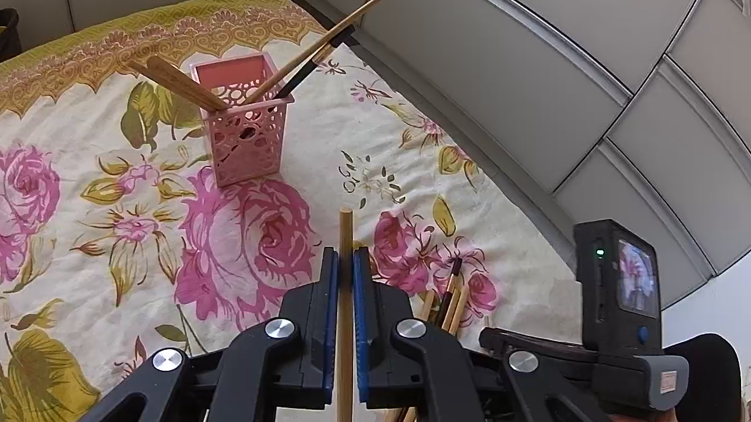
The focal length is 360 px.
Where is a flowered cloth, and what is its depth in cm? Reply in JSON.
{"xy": [97, 246], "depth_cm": 26.7}
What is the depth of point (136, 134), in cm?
35.4
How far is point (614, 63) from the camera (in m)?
0.526
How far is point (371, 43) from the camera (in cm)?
109.4
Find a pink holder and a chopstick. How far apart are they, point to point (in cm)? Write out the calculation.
Pink holder: at (246, 135), depth ≈ 30.7 cm
Chopstick: at (317, 46), depth ≈ 26.4 cm
Difference in the image plane ≈ 9.2 cm
Depth difference = 30.7 - 26.4 = 4.3 cm
Distance = sqrt(difference in the image plane^2 + depth difference^2) = sqrt(9.2^2 + 4.3^2) = 10.2 cm
